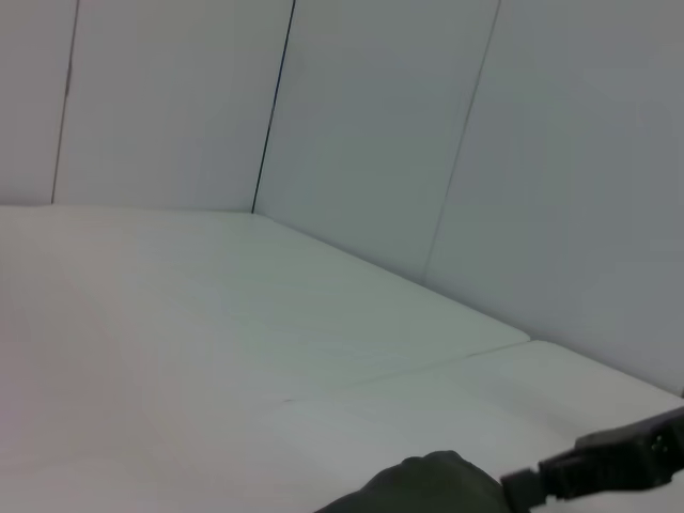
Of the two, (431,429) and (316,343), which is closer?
(431,429)

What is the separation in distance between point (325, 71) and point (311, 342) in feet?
1.945

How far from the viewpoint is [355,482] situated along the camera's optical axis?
42.2 cm

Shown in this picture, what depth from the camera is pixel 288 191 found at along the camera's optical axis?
1154 millimetres

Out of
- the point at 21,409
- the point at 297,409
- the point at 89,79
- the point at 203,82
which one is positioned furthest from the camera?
the point at 203,82

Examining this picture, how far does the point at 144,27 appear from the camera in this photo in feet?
3.061

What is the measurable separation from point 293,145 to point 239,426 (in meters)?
0.753

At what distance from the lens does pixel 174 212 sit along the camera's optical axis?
1.059 m

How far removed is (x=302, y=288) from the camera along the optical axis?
0.820 metres

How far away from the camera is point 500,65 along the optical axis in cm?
89.0

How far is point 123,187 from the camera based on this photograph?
99.1cm

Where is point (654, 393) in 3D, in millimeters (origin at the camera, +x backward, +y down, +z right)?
(-745, 151, 362)

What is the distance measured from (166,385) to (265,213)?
72.5cm

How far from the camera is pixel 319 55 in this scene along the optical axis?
109.2cm

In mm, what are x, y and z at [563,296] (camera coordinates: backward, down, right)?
(-849, 47, 296)

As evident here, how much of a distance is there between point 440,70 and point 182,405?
66.8cm

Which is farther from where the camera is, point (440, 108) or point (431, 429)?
point (440, 108)

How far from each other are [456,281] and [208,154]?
46.0 centimetres

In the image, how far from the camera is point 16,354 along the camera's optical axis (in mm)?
482

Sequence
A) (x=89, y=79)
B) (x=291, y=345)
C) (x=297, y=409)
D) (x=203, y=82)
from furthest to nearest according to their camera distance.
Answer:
(x=203, y=82), (x=89, y=79), (x=291, y=345), (x=297, y=409)

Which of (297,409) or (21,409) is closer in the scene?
(21,409)

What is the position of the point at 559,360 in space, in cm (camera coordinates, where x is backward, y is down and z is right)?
(-78.4, 12.0, 26.8)

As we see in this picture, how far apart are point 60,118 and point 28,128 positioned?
4.5 cm
